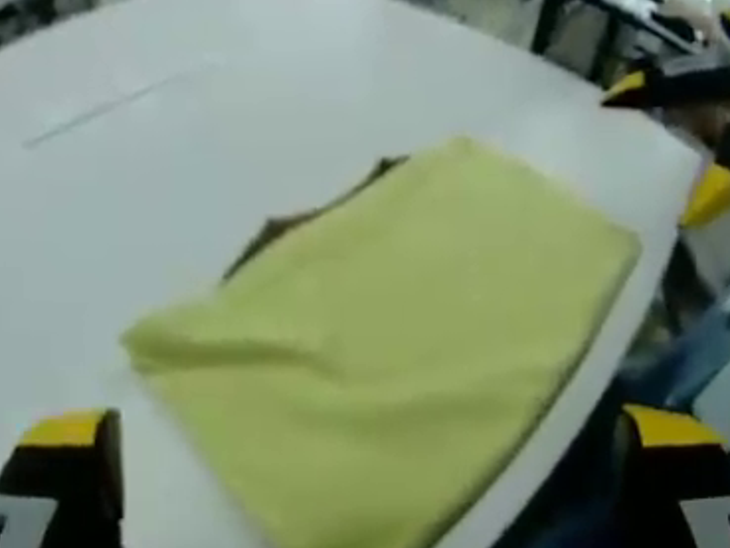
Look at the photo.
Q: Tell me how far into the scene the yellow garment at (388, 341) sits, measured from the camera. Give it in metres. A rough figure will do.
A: 0.26
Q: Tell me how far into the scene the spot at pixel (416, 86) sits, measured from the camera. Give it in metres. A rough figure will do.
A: 0.48
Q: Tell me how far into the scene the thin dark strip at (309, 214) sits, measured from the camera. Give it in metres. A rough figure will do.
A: 0.33
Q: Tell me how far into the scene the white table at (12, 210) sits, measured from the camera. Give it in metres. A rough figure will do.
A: 0.30
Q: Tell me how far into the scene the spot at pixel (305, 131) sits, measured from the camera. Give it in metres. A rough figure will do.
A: 0.40
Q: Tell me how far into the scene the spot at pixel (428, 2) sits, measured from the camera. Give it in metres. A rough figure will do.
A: 3.14
